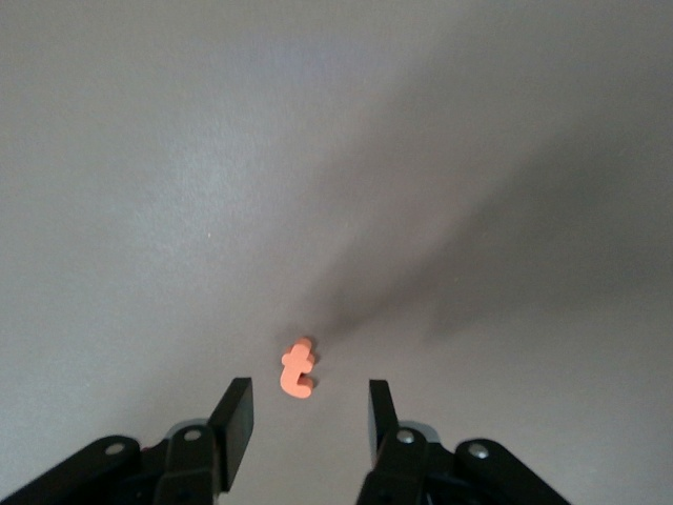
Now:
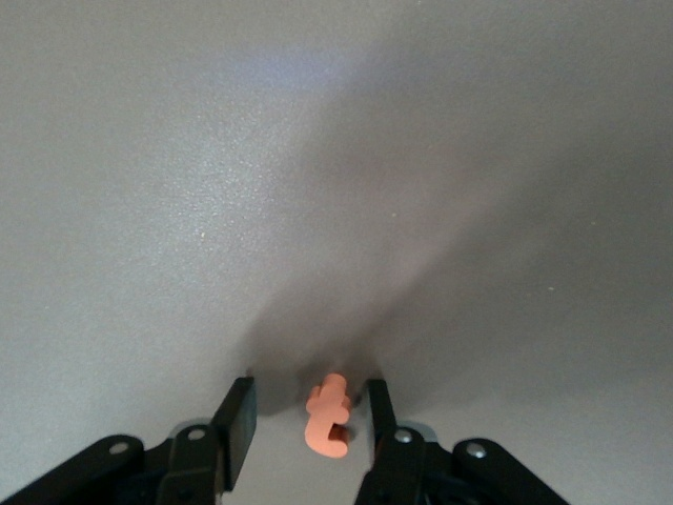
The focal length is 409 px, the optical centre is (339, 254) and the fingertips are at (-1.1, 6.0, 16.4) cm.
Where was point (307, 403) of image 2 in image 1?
[282, 358]
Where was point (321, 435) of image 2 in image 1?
[292, 381]
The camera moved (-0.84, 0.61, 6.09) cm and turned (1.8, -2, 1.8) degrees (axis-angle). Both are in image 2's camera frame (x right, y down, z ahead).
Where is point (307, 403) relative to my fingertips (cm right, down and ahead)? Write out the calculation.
Same point in image 1: (282, 358)
Lens distortion: small
Without the rotation = (282, 358) rotated by (-1.8, 2, -1.8) degrees = (300, 373)
Parallax in y = 373 − 403 = -30 px
Pixels from centre = 373 − 254 = 119 px
Depth = (focal length × move down − pixels from centre × move ahead) ÷ parallax = (409 × 0.61 − 119 × 6.09) ÷ (-30) = (249.49 − 724.71) ÷ (-30) = -475.22 ÷ (-30) = 15.8 cm
Right of the camera = (x − centre x) × depth ÷ focal length = (307 − 339) × 15.8 ÷ 409 = -1.2 cm
Down from the camera = (y − centre y) × depth ÷ focal length = (403 − 254) × 15.8 ÷ 409 = 5.8 cm
From the fingertips = (right, down, depth) − fingertips = (-1.2, 5.8, 15.8) − (-1.1, 6.0, 16.4) = (-0.1, -0.2, -0.6) cm
Between the fingers? yes
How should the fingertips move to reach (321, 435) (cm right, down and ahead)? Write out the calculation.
Same point in image 1: (292, 381)
Lens distortion: small
Without the rotation = (292, 381) rotated by (-1.8, 2, -1.8) degrees = (310, 396)
Parallax in y = 396 − 435 = -39 px
Pixels from centre = 396 − 254 = 142 px
Depth = (focal length × move down − pixels from centre × move ahead) ÷ parallax = (409 × 0.61 − 142 × 6.09) ÷ (-39) = (249.49 − 864.78) ÷ (-39) = -615.29 ÷ (-39) = 15.8 cm
Right of the camera = (x − centre x) × depth ÷ focal length = (321 − 339) × 15.8 ÷ 409 = -0.7 cm
Down from the camera = (y − centre y) × depth ÷ focal length = (435 − 254) × 15.8 ÷ 409 = 7.0 cm
From the fingertips = (right, down, depth) − fingertips = (-0.7, 7.0, 15.8) − (-1.1, 6.0, 16.4) = (0.4, 1.0, -0.6) cm
Between the fingers? maybe
